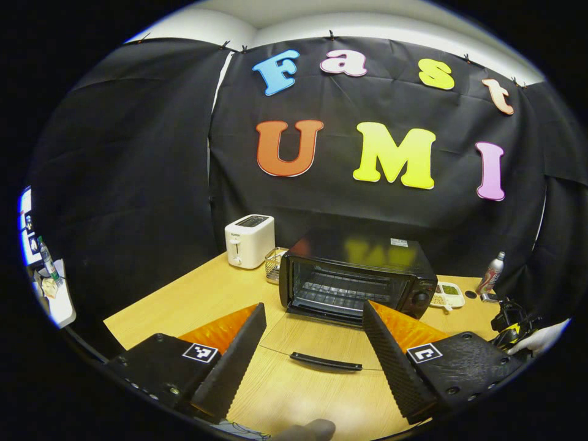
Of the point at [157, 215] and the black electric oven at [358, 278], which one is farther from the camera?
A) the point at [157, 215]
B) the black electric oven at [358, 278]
A
